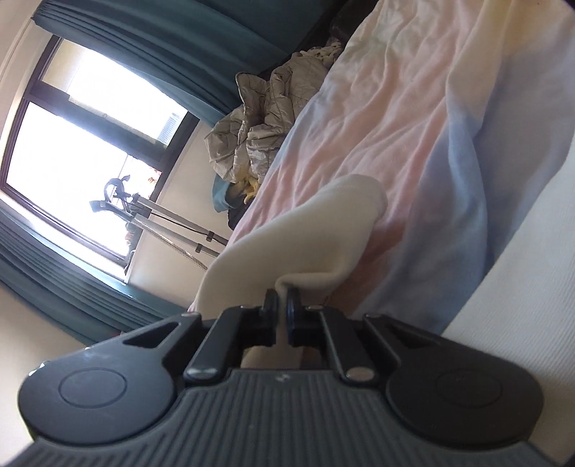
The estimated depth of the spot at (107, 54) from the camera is 1019 mm.
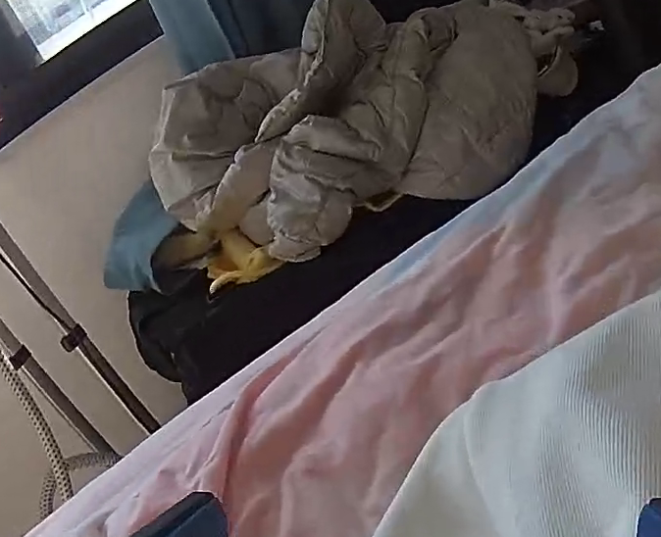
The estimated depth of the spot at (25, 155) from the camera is 1468 mm.
